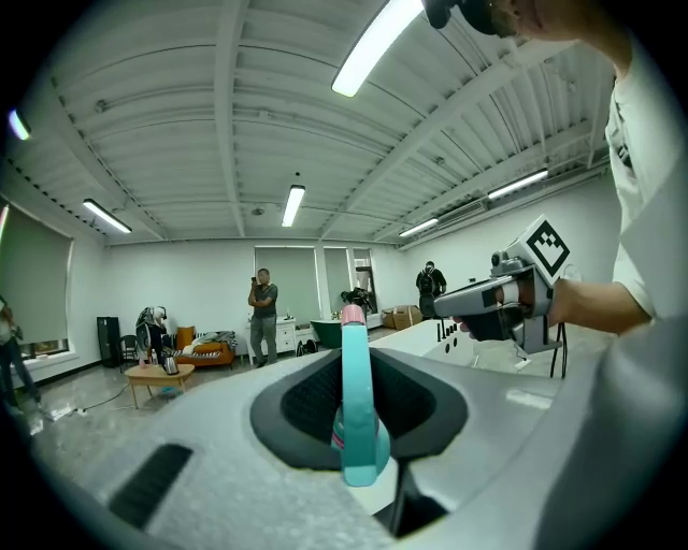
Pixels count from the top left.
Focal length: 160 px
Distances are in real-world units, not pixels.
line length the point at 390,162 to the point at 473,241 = 3.53 meters.
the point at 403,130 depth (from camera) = 1.47 meters.
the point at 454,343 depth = 1.61 meters.
